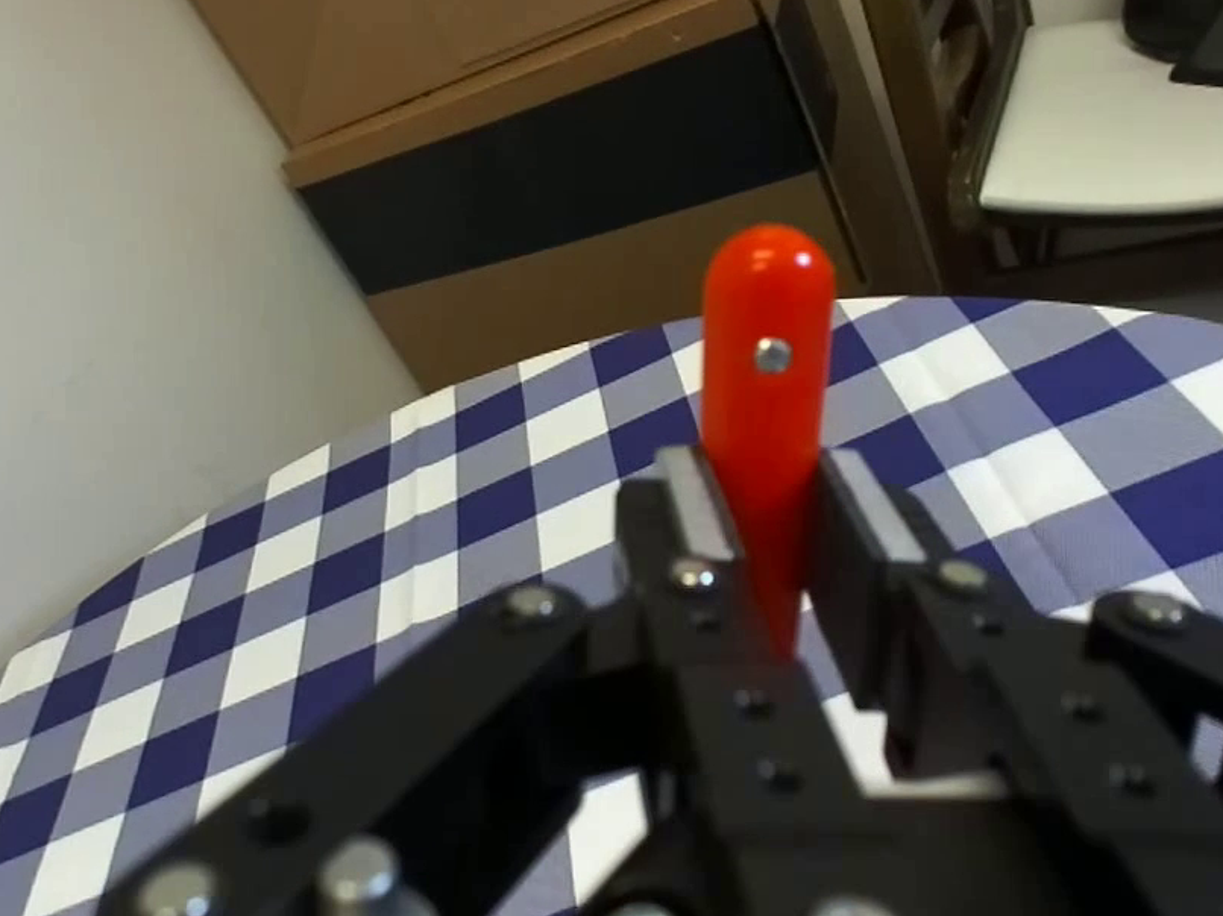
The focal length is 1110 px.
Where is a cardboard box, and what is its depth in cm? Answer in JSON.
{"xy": [527, 203], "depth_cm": 122.4}
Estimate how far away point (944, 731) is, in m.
0.117
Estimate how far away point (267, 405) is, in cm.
116.8
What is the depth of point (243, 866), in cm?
8.3
